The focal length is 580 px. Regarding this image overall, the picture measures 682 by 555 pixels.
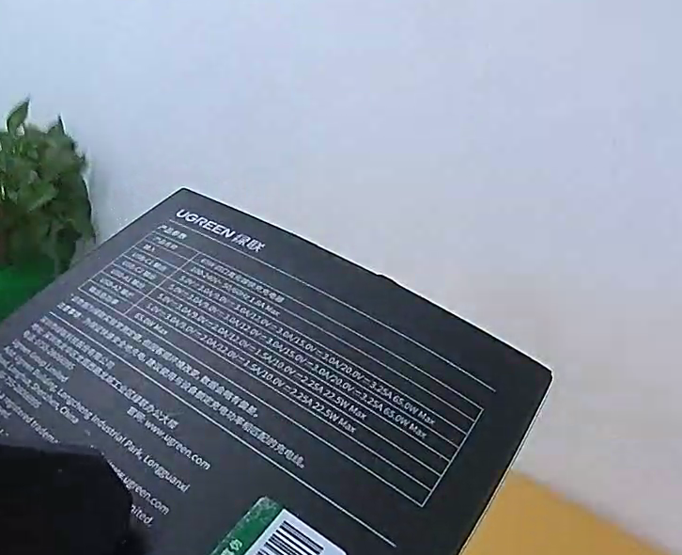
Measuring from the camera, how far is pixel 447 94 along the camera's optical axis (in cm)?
74.5

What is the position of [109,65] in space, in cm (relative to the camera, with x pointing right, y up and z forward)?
(-44.1, 45.9, 107.3)

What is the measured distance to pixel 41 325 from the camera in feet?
0.371

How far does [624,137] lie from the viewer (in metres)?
0.632

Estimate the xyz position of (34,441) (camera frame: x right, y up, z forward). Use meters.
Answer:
(-0.044, -0.023, 0.073)

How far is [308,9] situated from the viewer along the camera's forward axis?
833mm

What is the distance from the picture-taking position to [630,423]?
2.146 ft

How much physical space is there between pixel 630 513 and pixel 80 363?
75.5cm

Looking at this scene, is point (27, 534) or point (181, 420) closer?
point (27, 534)

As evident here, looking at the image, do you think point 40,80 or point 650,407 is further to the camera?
point 40,80

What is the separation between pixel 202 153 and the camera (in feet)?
3.198

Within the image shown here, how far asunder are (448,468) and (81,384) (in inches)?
2.86

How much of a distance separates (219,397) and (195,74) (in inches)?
37.96

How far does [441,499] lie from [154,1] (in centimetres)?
112.2

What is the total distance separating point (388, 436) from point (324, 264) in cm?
4.5

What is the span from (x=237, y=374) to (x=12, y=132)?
1258 millimetres

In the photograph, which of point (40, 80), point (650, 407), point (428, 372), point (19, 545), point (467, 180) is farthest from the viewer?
point (40, 80)

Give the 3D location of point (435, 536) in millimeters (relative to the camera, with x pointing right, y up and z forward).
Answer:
(18, -43, 91)

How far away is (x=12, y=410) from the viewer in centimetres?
9.7

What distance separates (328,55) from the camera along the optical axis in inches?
32.54

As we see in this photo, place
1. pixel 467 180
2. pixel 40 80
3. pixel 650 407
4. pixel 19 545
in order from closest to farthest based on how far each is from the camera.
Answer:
pixel 19 545 < pixel 650 407 < pixel 467 180 < pixel 40 80

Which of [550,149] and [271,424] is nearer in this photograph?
[271,424]

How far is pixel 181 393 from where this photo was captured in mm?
105
